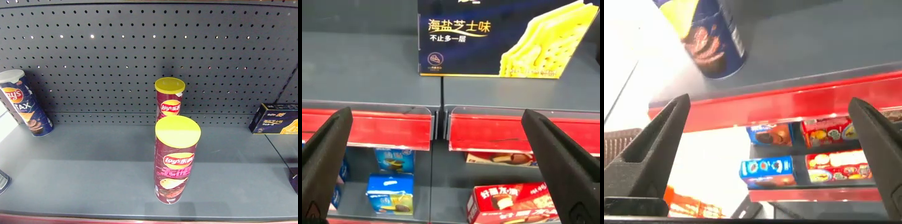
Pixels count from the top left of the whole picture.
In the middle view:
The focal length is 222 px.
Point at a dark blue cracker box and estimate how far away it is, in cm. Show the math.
Location: (501, 37)
Opposite edges: (418, 39), (581, 39)
Size in pixels = 581 - 418 = 163 px
Physical size ≈ 16.5 cm
Depth = focal length · physical size / size in pixels = 222 · 16.5 / 163 = 22.5 cm
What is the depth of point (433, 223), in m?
0.540
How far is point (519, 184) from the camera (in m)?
0.486
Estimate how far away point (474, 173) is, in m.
0.617
